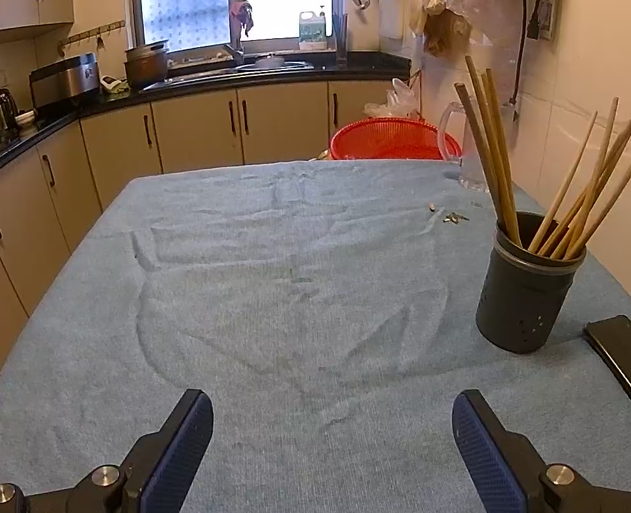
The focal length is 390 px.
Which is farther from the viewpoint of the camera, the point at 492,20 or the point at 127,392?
the point at 492,20

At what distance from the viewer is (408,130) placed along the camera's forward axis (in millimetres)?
1081

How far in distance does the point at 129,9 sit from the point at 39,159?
1129mm

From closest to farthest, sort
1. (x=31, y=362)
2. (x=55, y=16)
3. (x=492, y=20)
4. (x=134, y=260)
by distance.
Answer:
(x=31, y=362), (x=134, y=260), (x=492, y=20), (x=55, y=16)

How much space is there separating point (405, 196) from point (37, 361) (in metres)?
0.523

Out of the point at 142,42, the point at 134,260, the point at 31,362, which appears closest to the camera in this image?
the point at 31,362

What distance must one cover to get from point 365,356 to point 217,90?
1452 millimetres

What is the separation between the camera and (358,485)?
213 millimetres

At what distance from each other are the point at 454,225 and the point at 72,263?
1.675 ft

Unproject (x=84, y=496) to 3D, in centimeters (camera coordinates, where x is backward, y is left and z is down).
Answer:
(-6.1, 5.1, 5.0)

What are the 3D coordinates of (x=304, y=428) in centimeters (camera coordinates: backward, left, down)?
(-25.4, 0.9, 11.9)

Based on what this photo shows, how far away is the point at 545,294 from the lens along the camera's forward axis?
26.7 cm

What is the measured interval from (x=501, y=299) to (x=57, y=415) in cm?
38.2

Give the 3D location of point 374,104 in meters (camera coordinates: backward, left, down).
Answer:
(-1.400, -0.216, -0.582)

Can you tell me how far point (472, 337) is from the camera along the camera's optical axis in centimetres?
32.4

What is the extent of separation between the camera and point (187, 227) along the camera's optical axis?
508mm

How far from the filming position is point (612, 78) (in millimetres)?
448

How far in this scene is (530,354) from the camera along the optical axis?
0.300m

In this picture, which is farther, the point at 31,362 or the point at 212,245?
the point at 212,245

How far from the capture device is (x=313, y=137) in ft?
5.273

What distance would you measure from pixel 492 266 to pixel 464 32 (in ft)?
3.072

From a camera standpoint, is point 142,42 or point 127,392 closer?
point 127,392

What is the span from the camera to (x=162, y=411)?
0.868 ft
